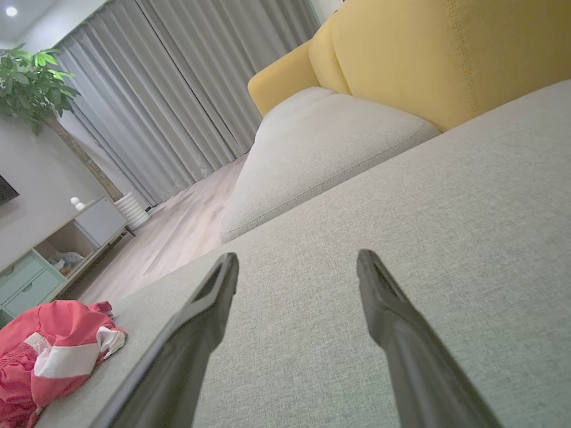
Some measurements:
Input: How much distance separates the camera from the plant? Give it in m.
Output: 2.71 meters
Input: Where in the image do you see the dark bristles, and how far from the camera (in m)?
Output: I can't see the dark bristles here.
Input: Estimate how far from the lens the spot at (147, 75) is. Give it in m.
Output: 3.53 meters
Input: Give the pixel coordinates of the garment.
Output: (31, 355)
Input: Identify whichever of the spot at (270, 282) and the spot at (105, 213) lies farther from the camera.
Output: The spot at (105, 213)
